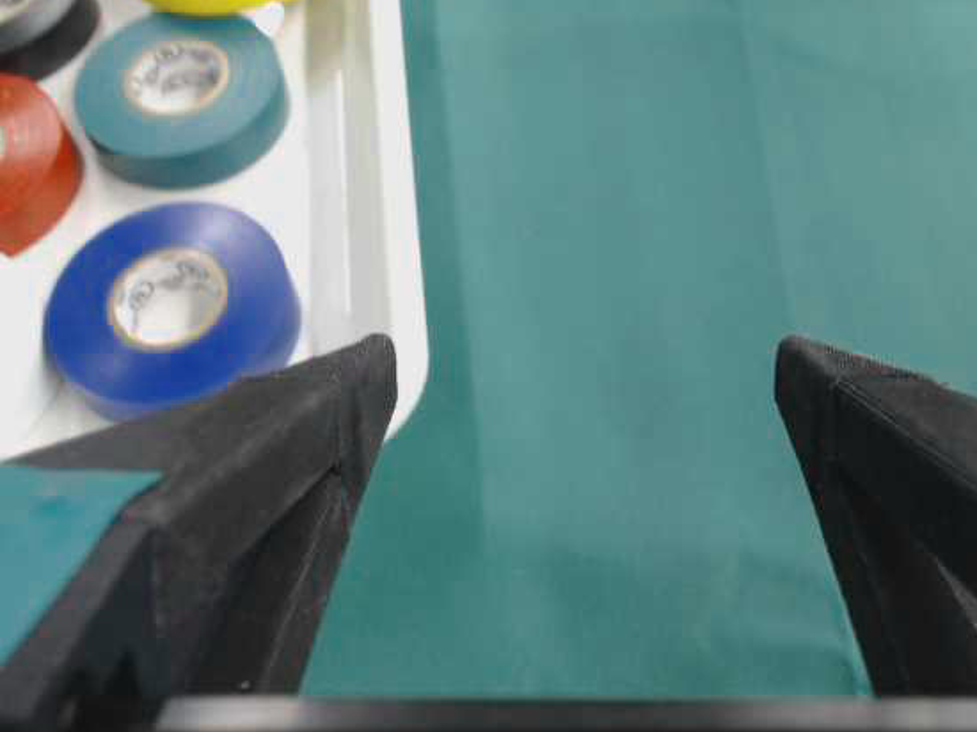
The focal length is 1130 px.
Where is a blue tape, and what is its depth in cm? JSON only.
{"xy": [171, 304], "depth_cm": 37.3}
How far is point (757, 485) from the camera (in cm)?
33.2
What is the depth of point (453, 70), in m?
0.429
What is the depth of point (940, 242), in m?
0.377
